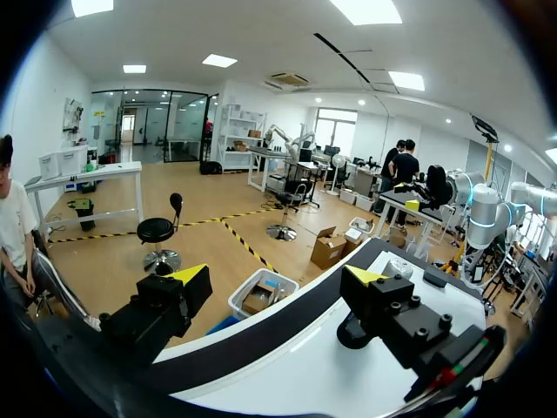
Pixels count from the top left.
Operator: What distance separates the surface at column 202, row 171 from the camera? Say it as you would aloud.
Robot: four hundred thirty-three centimetres
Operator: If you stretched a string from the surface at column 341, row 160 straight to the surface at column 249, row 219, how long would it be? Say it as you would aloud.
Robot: two hundred eighty-nine centimetres
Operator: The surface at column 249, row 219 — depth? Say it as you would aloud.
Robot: two hundred forty-six centimetres
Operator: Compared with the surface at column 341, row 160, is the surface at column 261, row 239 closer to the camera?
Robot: yes
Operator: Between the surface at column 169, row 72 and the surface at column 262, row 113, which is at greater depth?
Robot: the surface at column 262, row 113
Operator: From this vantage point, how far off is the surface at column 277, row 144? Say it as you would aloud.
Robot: five hundred forty-eight centimetres
